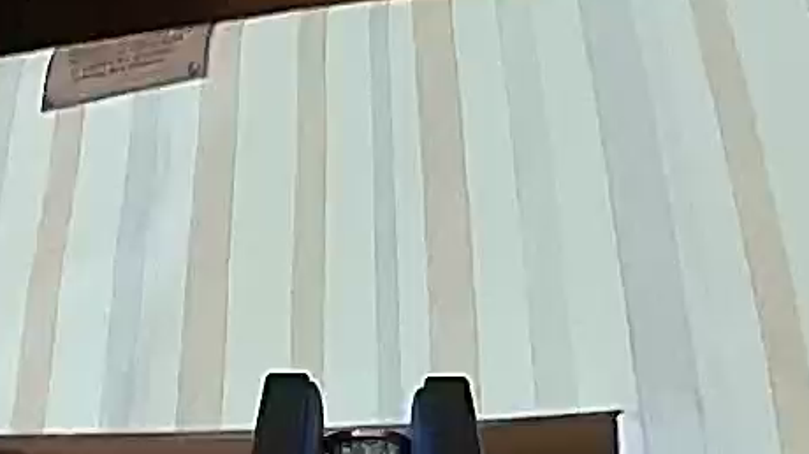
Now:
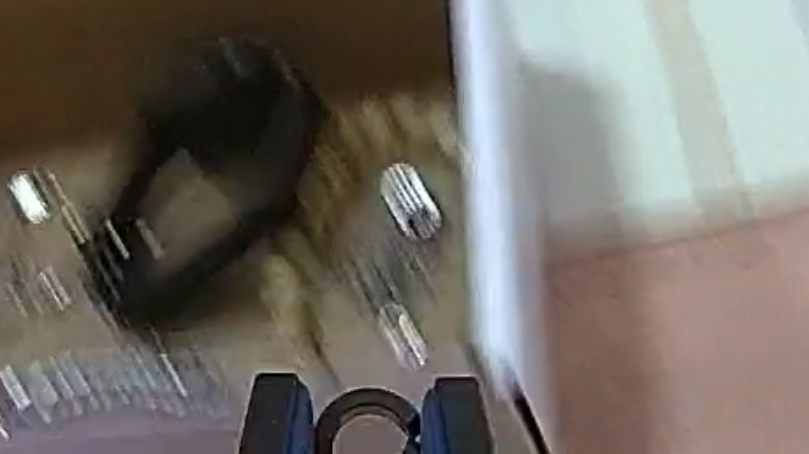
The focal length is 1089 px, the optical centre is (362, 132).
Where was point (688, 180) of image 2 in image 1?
out of view
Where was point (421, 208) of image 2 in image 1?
out of view
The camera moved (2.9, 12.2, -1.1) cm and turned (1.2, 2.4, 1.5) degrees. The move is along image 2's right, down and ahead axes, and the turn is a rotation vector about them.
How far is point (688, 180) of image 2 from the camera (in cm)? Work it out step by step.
In image 1: out of view, so can't triangulate
Estimated depth ≈ 25.8 cm
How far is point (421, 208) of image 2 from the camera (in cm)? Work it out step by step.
In image 1: out of view, so can't triangulate
Estimated depth ≈ 27.2 cm
